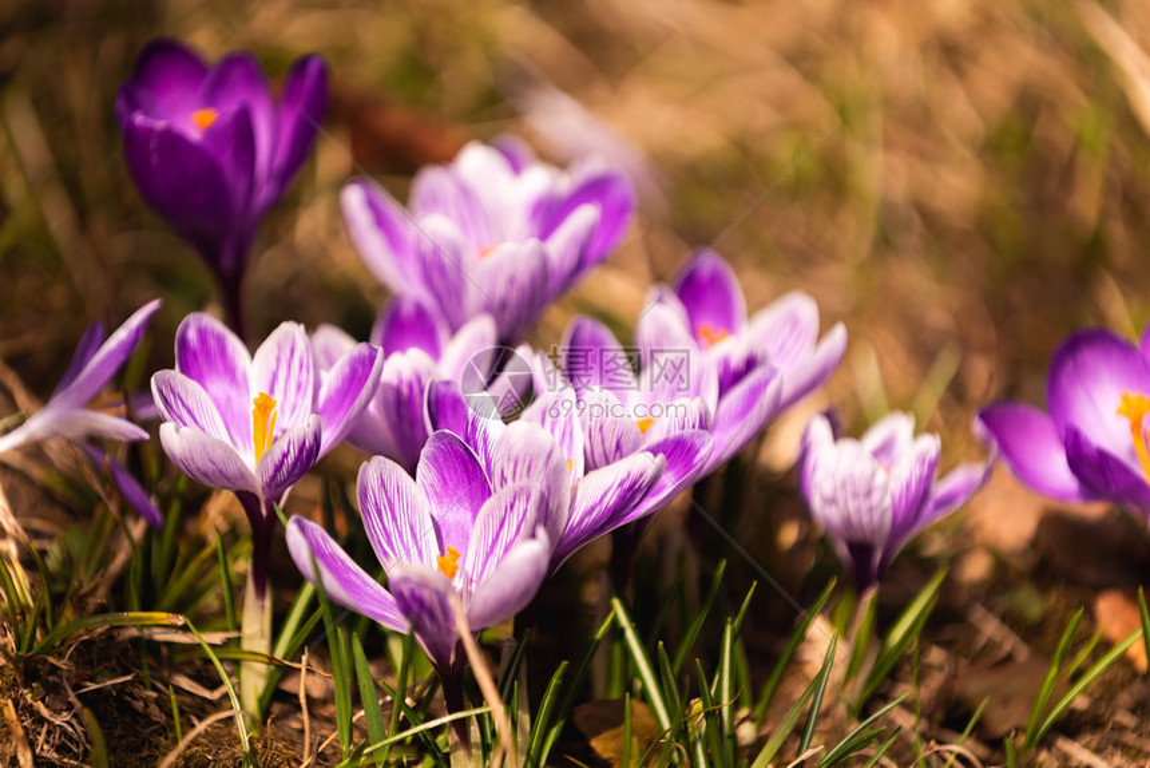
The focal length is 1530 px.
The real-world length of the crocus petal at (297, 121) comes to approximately 38mm.
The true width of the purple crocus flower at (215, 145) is 45mm.
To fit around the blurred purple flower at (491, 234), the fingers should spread 66mm.
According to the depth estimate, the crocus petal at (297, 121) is 363mm from the camera.
